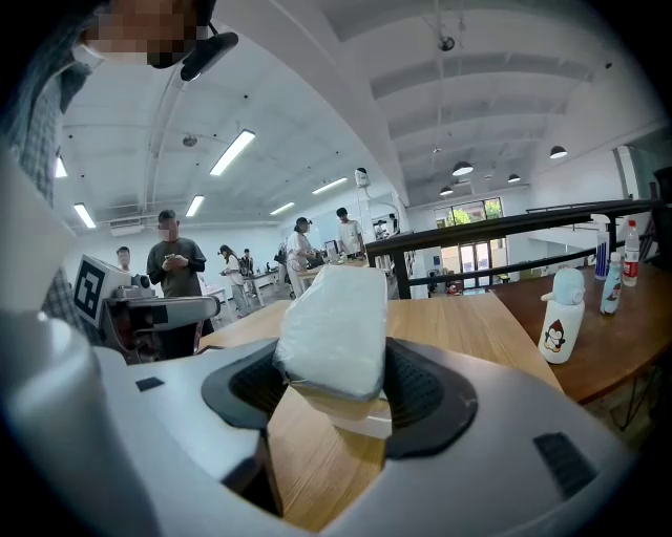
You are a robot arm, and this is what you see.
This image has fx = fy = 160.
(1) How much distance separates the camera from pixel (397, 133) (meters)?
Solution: 3.11
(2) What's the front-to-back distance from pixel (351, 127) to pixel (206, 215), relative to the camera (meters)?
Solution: 3.12
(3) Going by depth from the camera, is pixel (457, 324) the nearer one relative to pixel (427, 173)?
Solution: yes
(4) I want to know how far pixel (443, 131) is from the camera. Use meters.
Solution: 2.82
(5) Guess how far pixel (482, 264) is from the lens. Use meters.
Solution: 4.53
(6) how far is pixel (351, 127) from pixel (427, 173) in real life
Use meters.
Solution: 5.33
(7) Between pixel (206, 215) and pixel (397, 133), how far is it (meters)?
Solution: 6.26
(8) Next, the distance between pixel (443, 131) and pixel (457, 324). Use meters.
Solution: 4.90
